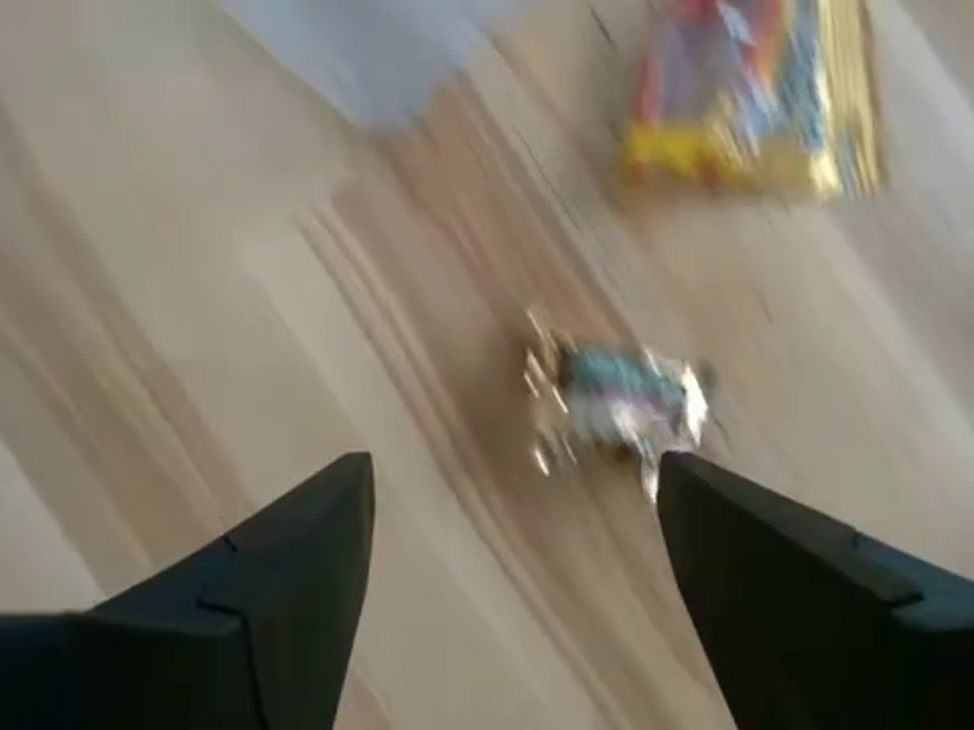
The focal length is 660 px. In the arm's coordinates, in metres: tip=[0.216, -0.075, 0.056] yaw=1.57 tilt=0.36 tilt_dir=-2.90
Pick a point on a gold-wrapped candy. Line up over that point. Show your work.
Gold-wrapped candy: pixel (619, 398)
Going straight down, the gripper lands at: (525, 431)
Error right in the image ≈ 0.024 m
Error up in the image ≈ 0.009 m
Image right, in the arm's axes = (cos(yaw), sin(yaw)) = (cos(1.57), sin(1.57)) = (0.001, 1.000)
Image up, in the arm's axes = (-sin(yaw), cos(yaw)) = (-1.000, 0.001)
Move = error right · image right + error up · image up = 0.024 · (0.001, 1.000) + 0.009 · (-1.000, 0.001) = (-0.009, 0.024) m
Goal = tip + move = (0.216, -0.075) + (-0.009, 0.024) = (0.207, -0.051) m
Distance to move = √((-0.009)² + 0.024²) = 0.026 m
Lined up already (within 0.02 m)? 0.026 ≥ 0.02, so no
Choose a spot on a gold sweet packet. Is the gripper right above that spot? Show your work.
Gold sweet packet: pixel (755, 120)
Going straight down, the gripper lands at: (525, 431)
Error right in the image ≈ 0.058 m
Error up in the image ≈ 0.080 m
Image right, in the arm's axes = (cos(yaw), sin(yaw)) = (cos(1.57), sin(1.57)) = (0.001, 1.000)
Image up, in the arm's axes = (-sin(yaw), cos(yaw)) = (-1.000, 0.001)
Move = error right · image right + error up · image up = 0.058 · (0.001, 1.000) + 0.080 · (-1.000, 0.001) = (-0.080, 0.058) m
Goal = tip + move = (0.216, -0.075) + (-0.080, 0.058) = (0.136, -0.017) m
Distance to move = √((-0.080)² + 0.058²) = 0.099 m
Lined up (within 0.02 m)? 0.099 ≥ 0.02, so no
